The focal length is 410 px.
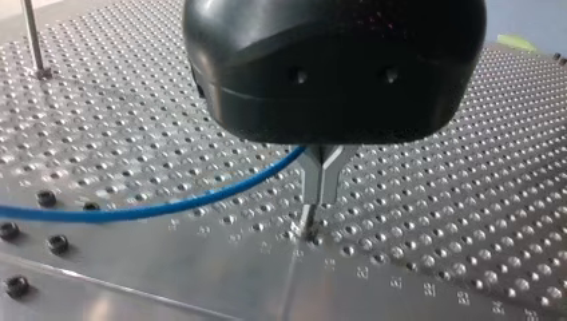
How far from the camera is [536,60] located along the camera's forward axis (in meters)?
0.717

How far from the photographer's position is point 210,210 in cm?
26.7

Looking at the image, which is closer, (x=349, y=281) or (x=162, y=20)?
(x=349, y=281)

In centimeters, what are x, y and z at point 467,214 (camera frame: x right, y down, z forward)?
(13.6, 3.4, 30.8)

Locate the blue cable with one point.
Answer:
(201,198)

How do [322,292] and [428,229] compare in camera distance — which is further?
[428,229]

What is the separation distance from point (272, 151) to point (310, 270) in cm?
12.8

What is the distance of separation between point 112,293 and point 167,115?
19.4 centimetres

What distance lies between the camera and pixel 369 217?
28.7 centimetres

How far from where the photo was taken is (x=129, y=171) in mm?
289

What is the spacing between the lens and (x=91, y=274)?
21.2 cm

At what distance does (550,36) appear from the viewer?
797 millimetres

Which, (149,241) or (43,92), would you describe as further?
(43,92)

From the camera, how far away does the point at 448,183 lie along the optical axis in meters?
0.339

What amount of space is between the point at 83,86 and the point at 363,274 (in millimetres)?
308

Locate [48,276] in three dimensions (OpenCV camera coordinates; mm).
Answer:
(-121, 54, 207)

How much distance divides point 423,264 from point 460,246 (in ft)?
0.125

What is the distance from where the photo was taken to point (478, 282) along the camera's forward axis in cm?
25.2
